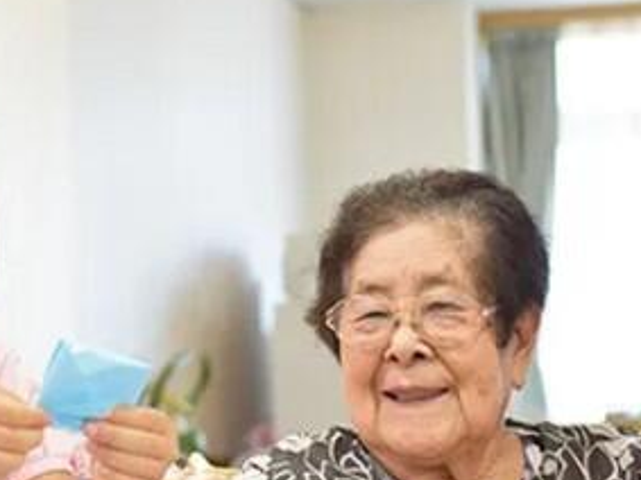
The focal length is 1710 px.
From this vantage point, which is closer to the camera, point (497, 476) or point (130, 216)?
point (497, 476)

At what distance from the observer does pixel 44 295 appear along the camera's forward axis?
3.26 metres

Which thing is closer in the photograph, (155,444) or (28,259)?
(155,444)

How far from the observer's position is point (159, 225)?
576 centimetres

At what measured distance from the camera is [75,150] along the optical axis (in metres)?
4.96

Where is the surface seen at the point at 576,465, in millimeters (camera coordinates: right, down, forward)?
(230, 203, 1532)

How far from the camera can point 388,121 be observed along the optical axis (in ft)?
26.3

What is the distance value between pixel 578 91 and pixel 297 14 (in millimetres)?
1434

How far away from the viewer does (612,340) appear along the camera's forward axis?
8.15m

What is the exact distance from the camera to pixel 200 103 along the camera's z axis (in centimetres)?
626

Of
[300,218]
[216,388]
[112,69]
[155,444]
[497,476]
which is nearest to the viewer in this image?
[155,444]

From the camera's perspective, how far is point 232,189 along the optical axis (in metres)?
6.72

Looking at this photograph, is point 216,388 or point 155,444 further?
point 216,388

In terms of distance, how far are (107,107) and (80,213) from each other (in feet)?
1.40

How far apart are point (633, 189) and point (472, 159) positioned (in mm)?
861

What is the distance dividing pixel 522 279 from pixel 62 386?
66 cm

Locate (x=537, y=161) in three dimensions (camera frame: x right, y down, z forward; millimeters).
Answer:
(1051, -378, 8232)

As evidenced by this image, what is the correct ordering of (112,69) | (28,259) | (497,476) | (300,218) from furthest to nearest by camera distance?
(300,218), (112,69), (28,259), (497,476)

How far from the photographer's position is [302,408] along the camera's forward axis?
6704 mm

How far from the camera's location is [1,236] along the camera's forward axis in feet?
10.1

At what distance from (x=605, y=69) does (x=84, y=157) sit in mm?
3895

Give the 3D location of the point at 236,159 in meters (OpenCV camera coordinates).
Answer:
(-0.33, -0.32, 6.81)

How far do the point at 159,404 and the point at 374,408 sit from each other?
368cm
